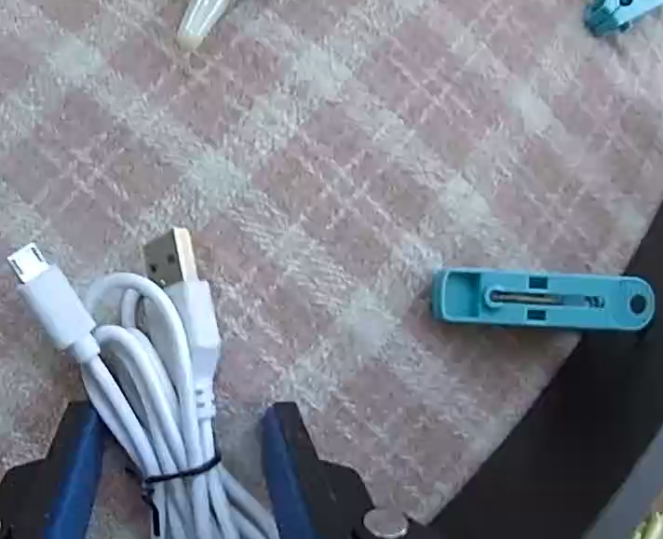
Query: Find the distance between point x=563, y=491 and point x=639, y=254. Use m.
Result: 0.084 m
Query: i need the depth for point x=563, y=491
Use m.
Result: 0.108 m
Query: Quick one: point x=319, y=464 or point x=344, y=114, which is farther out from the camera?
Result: point x=344, y=114
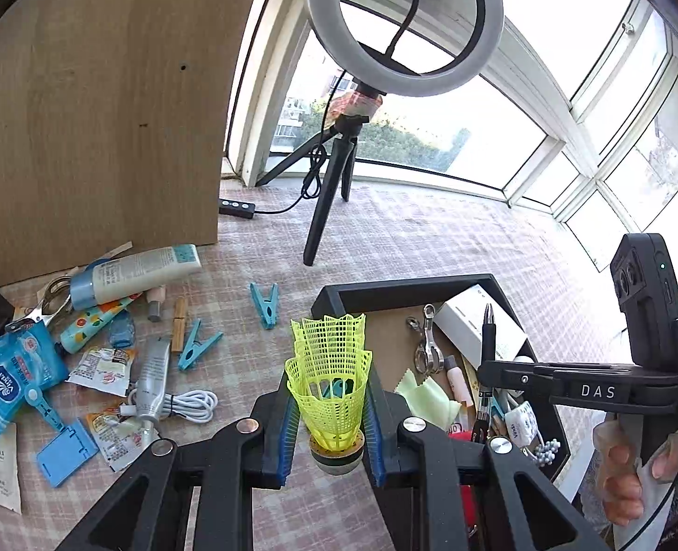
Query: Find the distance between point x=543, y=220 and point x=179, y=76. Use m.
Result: 1.434 m
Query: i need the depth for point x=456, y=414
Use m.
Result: 0.279 m
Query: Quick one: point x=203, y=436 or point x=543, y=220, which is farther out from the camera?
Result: point x=543, y=220
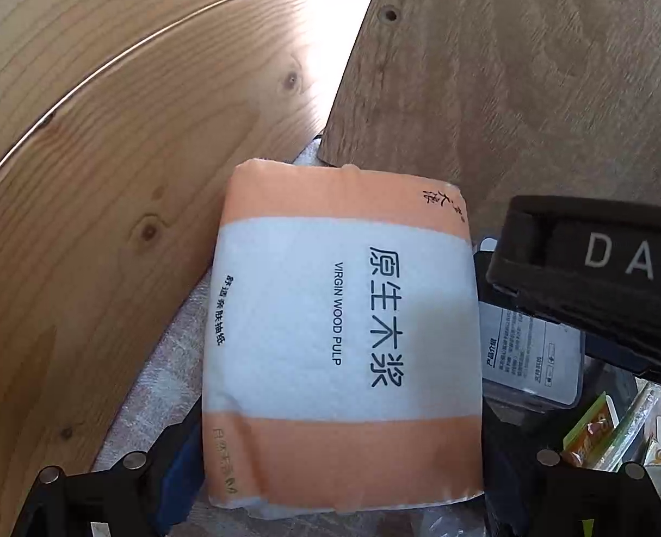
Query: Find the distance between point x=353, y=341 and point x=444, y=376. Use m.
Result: 0.027 m
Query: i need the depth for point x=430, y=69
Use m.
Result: 0.111 m
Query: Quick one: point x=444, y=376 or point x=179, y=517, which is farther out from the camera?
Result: point x=444, y=376
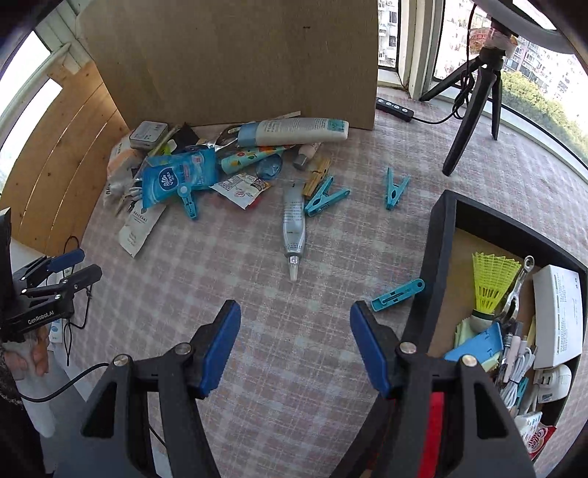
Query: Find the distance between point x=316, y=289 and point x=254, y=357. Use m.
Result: 0.102 m
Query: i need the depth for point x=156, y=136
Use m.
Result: 0.337 m
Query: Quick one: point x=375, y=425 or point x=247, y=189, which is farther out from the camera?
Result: point x=247, y=189
